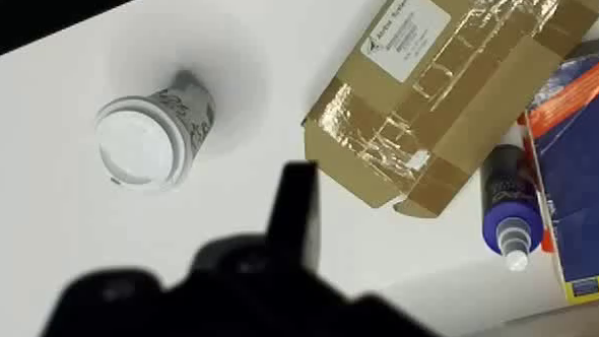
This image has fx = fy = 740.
(1) What's the distance to the lid seen at (137, 144) from the camera position?
(A) 67 cm
(B) 18 cm
(C) 35 cm
Solution: A
(2) What's the distance from my viewpoint to pixel (449, 104)?
(A) 32 cm
(B) 67 cm
Solution: B
(3) Depth check: is pixel (354, 219) in front of pixel (165, 121) from the camera's point of view?
(A) Yes
(B) No
Solution: B
(4) Tell me whether pixel (584, 190) is closer to the camera than pixel (195, 242).
(A) Yes
(B) No
Solution: A
(5) Pixel (549, 43) is how far from the camera?
(A) 63 cm
(B) 35 cm
Solution: A
(6) Tell me how far into the scene pixel (121, 182) sits, measured from the camera.
(A) 42 cm
(B) 26 cm
(C) 16 cm
(D) 70 cm
Solution: D
(7) distance from pixel (121, 182) to the lid seen at (137, 144)?
(A) 17 cm
(B) 33 cm
(C) 9 cm
(D) 5 cm
Solution: D
